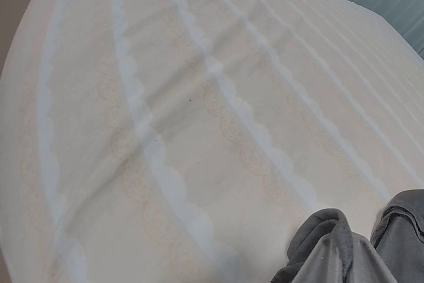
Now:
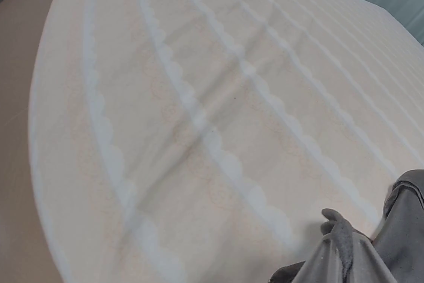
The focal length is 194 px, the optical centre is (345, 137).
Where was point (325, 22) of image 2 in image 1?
[315, 21]
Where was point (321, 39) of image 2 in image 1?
[308, 38]
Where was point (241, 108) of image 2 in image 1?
[196, 112]
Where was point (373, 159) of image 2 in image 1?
[360, 178]
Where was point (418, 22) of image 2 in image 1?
[415, 30]
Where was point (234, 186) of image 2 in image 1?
[174, 214]
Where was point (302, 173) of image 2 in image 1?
[266, 198]
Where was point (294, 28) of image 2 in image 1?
[278, 25]
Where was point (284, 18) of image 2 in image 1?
[269, 14]
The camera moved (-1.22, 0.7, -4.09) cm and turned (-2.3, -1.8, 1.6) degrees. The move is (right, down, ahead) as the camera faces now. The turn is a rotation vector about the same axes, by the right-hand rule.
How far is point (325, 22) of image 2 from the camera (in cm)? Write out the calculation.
In image 1: (315, 21)
Lens distortion: too large to triangulate
Depth ~ 39.3 cm
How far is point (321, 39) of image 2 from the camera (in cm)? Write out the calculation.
In image 1: (308, 38)
Lens distortion: too large to triangulate
Depth ~ 33.3 cm
